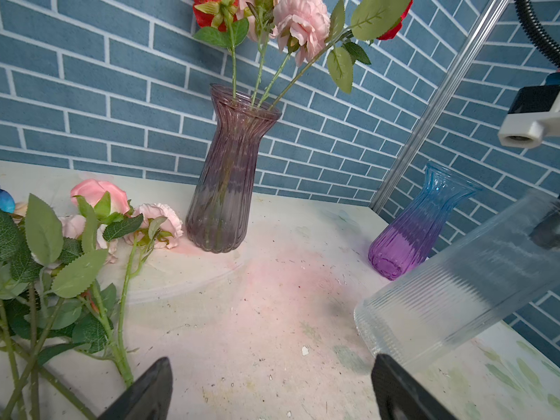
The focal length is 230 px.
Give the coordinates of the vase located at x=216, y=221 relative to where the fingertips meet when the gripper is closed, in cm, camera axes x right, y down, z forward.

-8.7, -5.5, 26.3

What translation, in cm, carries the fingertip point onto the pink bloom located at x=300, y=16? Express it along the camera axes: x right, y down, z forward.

3.5, -29.8, 20.3

